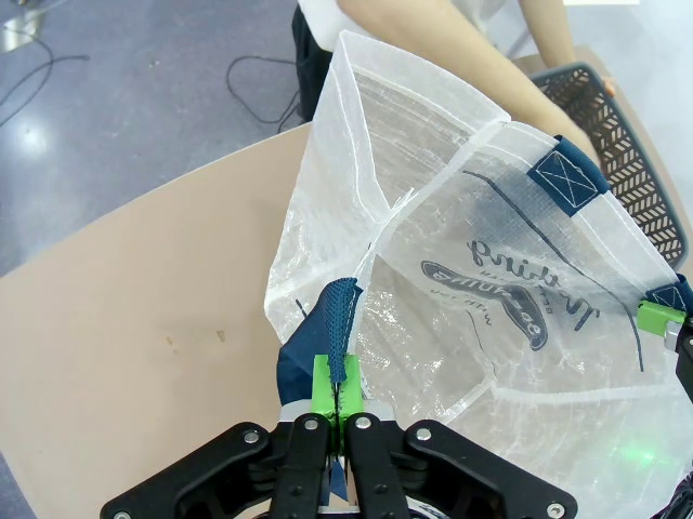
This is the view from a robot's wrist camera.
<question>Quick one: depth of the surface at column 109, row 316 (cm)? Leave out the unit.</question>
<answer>39.8</answer>
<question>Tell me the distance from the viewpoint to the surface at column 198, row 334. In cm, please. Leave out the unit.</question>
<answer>41.0</answer>
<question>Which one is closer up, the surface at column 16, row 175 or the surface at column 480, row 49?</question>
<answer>surface at column 480, row 49</answer>
